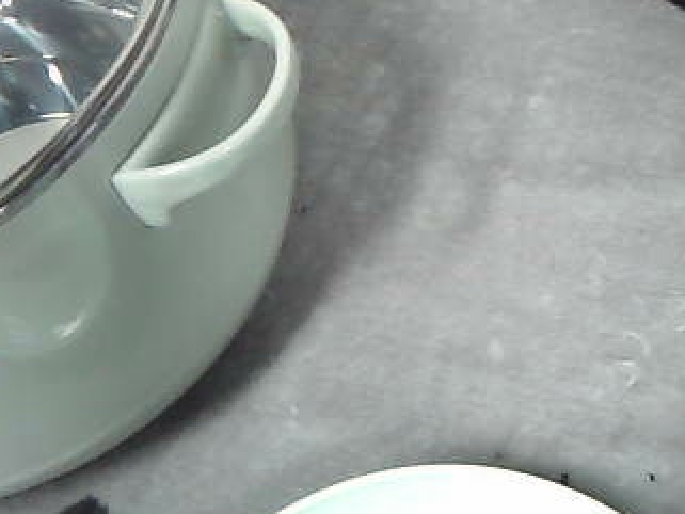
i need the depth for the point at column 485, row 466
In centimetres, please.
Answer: Approximately 32.8 cm.
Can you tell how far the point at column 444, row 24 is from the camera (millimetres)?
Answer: Maybe 444 mm.
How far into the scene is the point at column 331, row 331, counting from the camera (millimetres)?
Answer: Around 371 mm.
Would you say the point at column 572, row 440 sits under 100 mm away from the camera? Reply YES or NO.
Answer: NO.
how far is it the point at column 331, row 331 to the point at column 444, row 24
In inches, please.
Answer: Just about 6.4 in.
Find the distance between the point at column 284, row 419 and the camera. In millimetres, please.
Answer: Somewhere near 356 mm.
